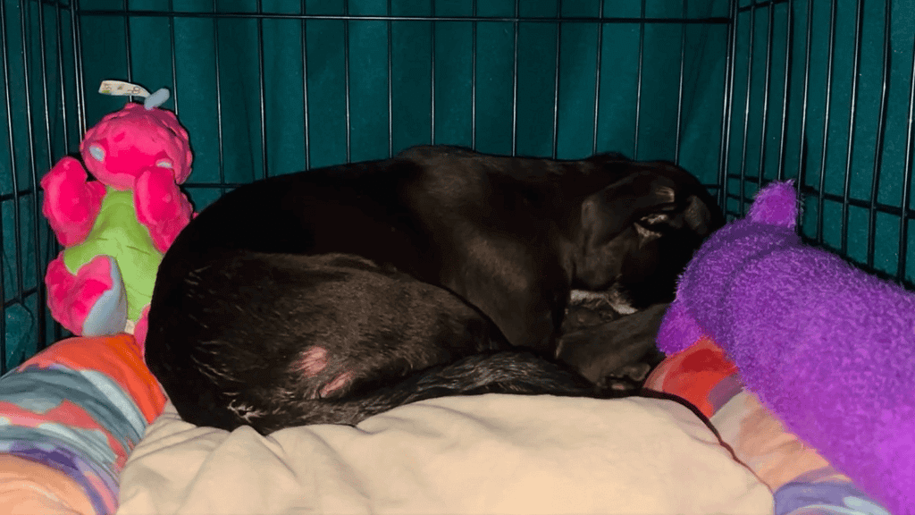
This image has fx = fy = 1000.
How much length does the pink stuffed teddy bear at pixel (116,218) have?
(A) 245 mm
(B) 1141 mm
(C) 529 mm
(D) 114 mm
A
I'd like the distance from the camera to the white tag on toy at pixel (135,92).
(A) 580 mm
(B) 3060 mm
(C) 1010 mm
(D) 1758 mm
C
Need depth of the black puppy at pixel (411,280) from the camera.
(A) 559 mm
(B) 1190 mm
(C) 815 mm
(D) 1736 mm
C
